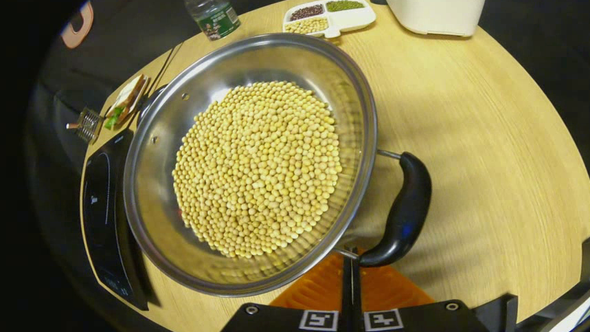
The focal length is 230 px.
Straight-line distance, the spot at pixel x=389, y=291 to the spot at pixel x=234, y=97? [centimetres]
24.5 cm
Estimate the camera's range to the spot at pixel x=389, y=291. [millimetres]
82 mm
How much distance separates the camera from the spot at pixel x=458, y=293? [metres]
0.113 m
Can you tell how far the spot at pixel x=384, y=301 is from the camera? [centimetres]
7.5 cm
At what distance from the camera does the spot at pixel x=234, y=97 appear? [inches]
9.2 in
